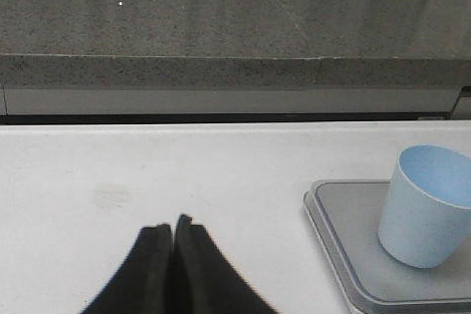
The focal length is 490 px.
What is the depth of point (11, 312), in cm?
39.4
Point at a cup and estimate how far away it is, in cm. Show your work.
Position in the image: (422, 229)
Edges: (417, 266), (455, 152)
Apparent size = √((455 - 417)² + (266 - 152)²) = 120 px
Real size ≈ 9.9 cm
Depth = focal length · real size / apparent size = 490 · 9.9 / 120 = 40.4 cm
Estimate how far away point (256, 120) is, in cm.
64.0
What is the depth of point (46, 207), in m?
0.489
